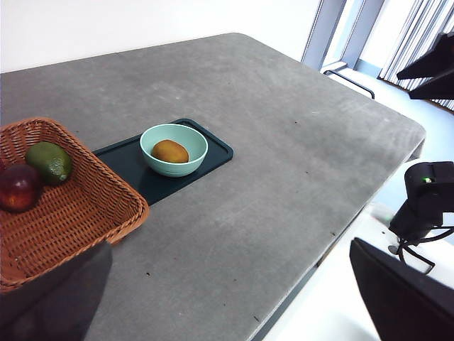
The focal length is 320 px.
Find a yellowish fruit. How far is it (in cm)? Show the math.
Location: (170, 150)
Edge pixels: (153, 147), (188, 156)
Apparent size = sqrt((188 - 153)**2 + (156 - 147)**2) = 36 px
Actual size ~ 6.5 cm
Distance from the camera = focal length * actual size / apparent size = 320 * 6.5 / 36 = 57.8 cm
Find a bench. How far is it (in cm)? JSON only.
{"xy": [269, 128], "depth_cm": 78.8}
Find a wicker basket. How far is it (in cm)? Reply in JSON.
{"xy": [64, 205], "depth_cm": 48.9}
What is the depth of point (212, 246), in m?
0.496
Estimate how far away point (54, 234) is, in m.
0.449
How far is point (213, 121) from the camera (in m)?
0.765
